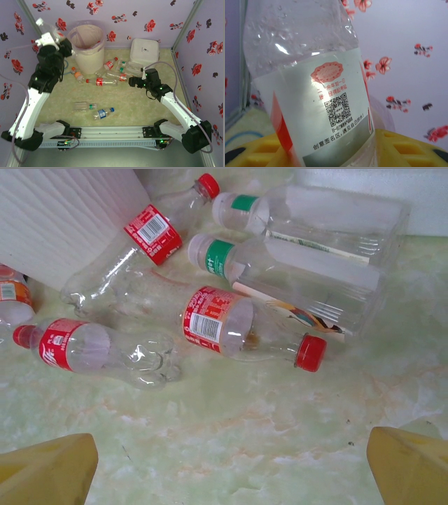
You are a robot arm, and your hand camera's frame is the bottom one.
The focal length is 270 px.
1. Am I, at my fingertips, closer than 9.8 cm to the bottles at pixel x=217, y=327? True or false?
False.
